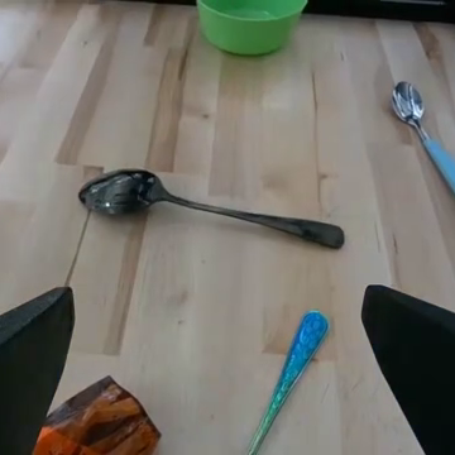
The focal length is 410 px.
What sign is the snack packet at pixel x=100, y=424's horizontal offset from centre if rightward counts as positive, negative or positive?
negative
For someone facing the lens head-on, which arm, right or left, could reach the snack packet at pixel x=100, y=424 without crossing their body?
right
